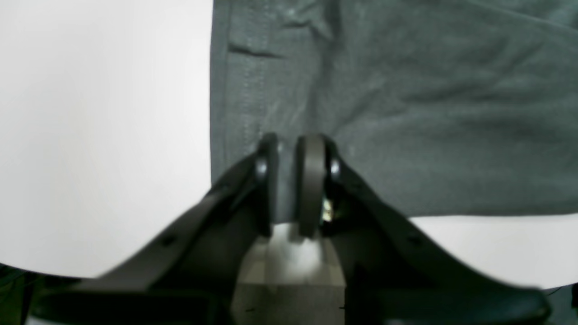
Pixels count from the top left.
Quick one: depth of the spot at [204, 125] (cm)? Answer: ~13.6 cm
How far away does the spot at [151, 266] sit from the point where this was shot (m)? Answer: ~0.054 m
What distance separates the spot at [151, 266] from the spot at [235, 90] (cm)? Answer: ~10.4 cm
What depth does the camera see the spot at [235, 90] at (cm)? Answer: ~13.6 cm
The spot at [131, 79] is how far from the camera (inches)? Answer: ~5.2 in
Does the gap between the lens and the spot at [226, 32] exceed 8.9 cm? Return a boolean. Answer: true
